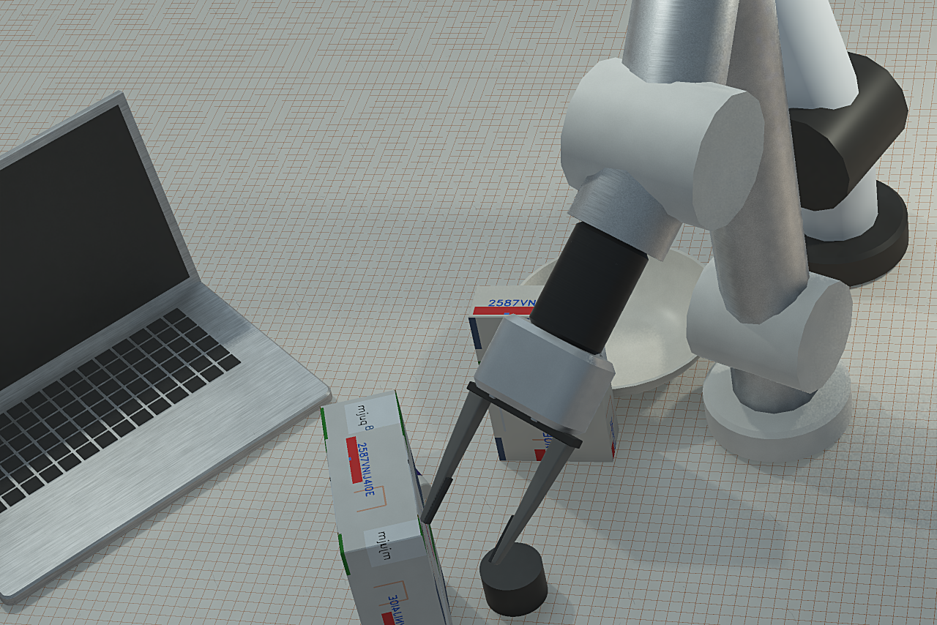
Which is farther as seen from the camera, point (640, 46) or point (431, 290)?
point (431, 290)

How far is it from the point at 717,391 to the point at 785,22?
311 millimetres

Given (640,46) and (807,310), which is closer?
(640,46)

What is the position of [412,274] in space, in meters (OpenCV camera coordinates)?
(-0.052, -0.035, 2.080)

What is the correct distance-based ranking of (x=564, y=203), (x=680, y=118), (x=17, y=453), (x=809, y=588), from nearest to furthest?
(x=680, y=118), (x=809, y=588), (x=17, y=453), (x=564, y=203)

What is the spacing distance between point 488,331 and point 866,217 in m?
0.394

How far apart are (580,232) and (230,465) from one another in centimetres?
57.3

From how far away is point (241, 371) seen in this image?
199.9cm

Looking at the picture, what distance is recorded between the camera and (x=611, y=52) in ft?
7.537

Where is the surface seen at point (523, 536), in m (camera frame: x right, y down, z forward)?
(0.045, 0.183, 1.806)

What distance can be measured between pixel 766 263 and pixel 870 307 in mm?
271

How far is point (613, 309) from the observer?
145.8cm

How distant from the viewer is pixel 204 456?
1.923m

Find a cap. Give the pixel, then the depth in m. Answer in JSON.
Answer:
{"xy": [514, 581], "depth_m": 1.728}

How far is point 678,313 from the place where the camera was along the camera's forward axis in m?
1.962

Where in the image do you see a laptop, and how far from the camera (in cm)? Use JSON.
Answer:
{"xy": [114, 353], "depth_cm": 204.7}

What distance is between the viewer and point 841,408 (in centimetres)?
181.2

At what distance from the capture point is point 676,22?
144.9 centimetres

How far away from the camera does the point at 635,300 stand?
78.25 inches
